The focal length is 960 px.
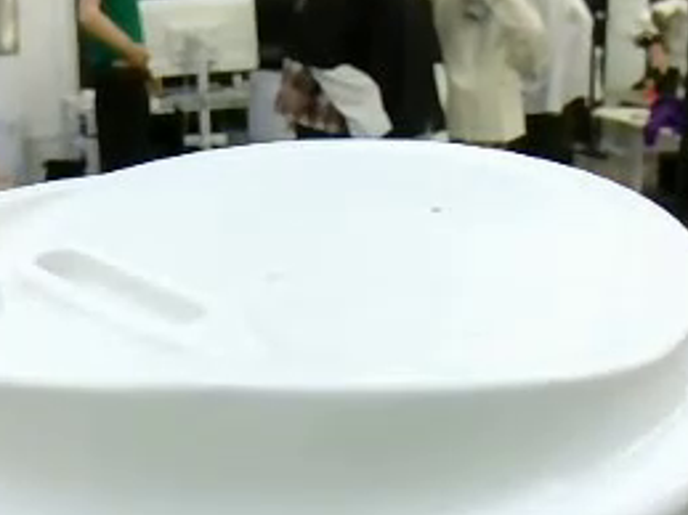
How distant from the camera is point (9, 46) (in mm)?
5519

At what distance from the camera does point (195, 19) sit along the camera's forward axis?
4.694 m

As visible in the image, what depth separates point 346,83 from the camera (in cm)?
292.6

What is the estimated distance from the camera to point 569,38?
4177 millimetres

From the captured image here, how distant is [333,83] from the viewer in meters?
2.933
